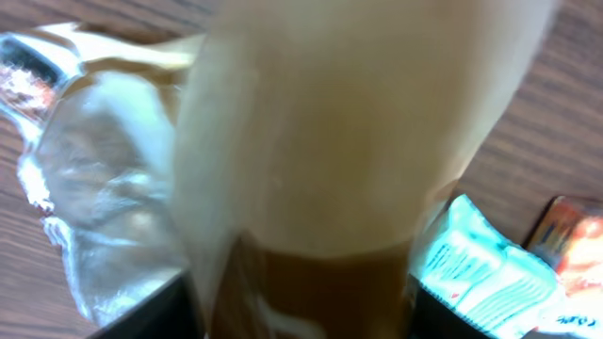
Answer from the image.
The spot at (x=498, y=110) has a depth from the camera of 14.6 centimetres.
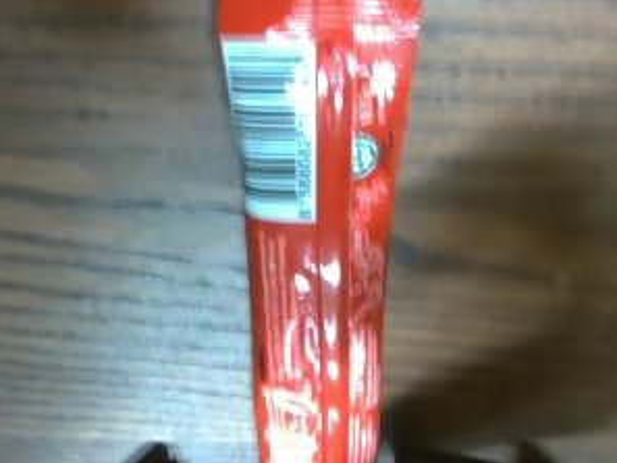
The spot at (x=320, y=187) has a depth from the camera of 13.1 centimetres.
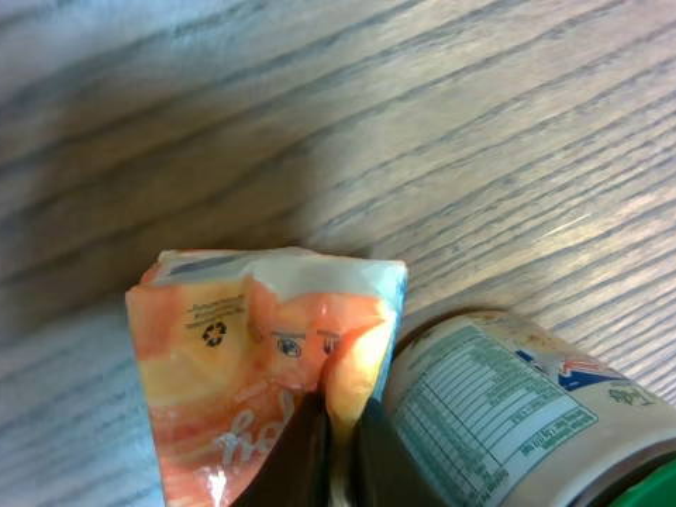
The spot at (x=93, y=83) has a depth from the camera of 8.4 centimetres.
